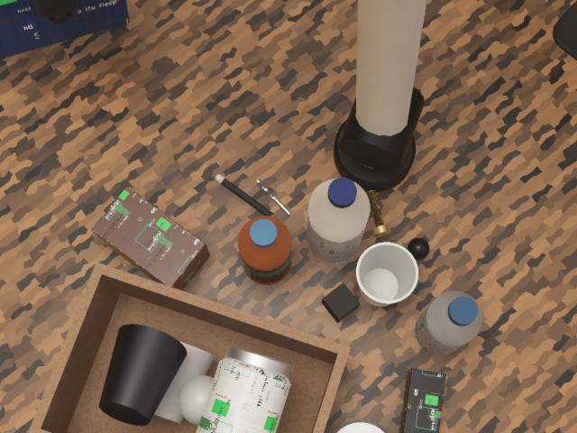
How far is the jar near [246, 393] from me, looking through this camera, in cm?

Depth: 92.4 cm.

how far is it the box near [151, 240] to the bottle near [336, 220]
I need it in cm.

Around 24.0 cm, point to point.

Tell me how far into the scene the box near [151, 240] sits, measured from the camera. I need it in cm.

Maybe 107.1 cm.

Is the bottle near [336, 220] more distant from the camera than 60 cm?

yep

Please report the distance between the lens and point [568, 24]. I need it in cm.

I'd estimate 120.5 cm.

